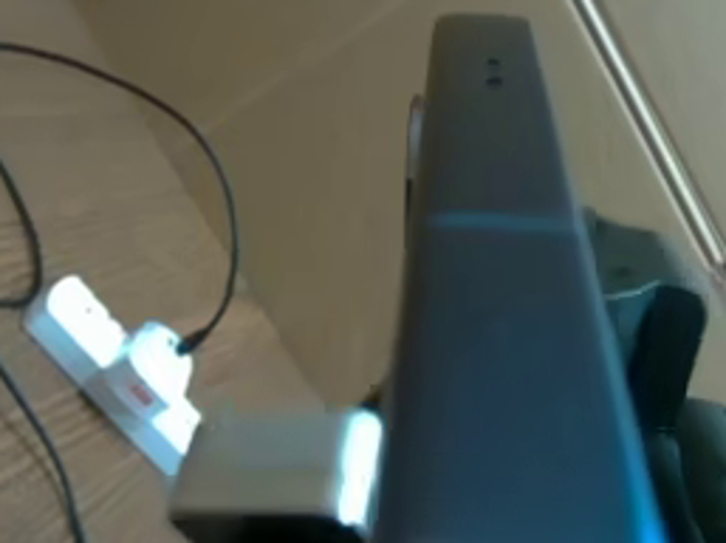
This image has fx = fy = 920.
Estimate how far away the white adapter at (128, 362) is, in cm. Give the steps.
Real size ≈ 7.0 cm
Edge pixels: (91, 400), (165, 326)
Apparent size = √((165 - 91)² + (400 - 326)²) = 105 px
Depth = focal length × real size / apparent size = 920 × 7.0 / 105 = 61.3 cm
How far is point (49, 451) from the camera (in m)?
0.561
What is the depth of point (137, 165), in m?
0.883
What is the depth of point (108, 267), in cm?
73.6
